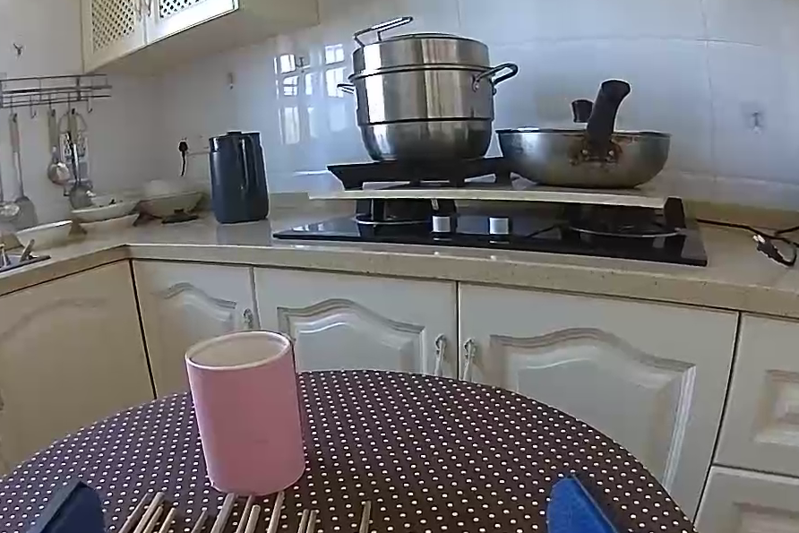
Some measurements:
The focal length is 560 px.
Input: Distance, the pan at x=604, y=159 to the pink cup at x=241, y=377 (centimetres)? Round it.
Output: 67
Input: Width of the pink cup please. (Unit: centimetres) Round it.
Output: 8
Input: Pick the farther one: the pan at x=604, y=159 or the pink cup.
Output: pan
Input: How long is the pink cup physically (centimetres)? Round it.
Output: 13
